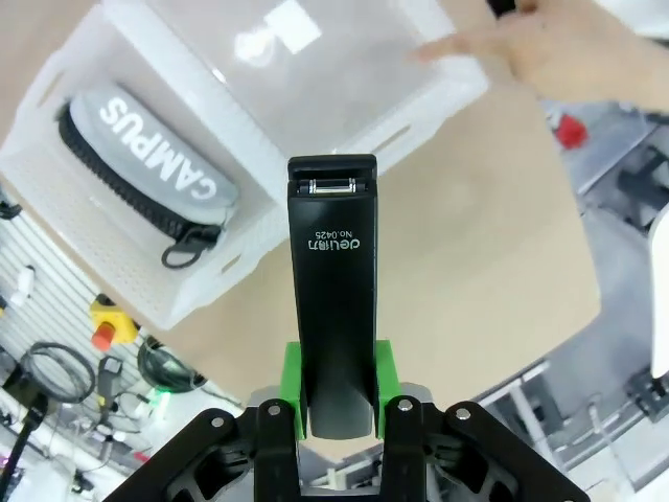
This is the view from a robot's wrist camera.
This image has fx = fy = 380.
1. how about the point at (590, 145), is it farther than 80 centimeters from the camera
yes
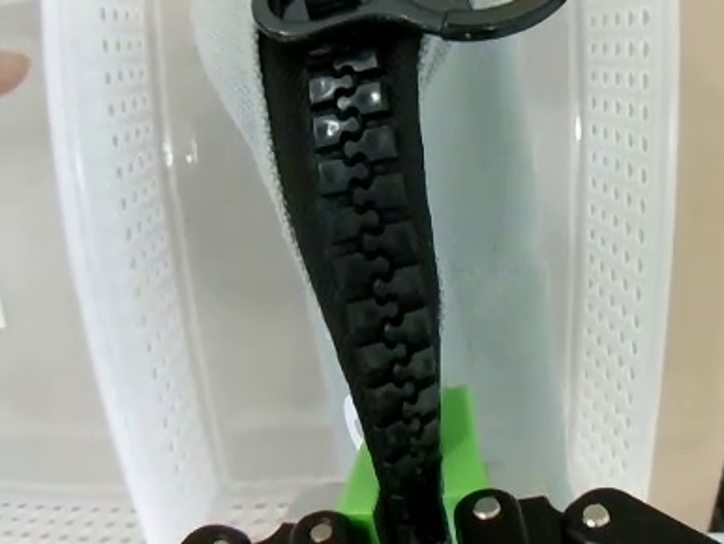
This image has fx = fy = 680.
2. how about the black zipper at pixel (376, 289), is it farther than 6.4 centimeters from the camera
yes
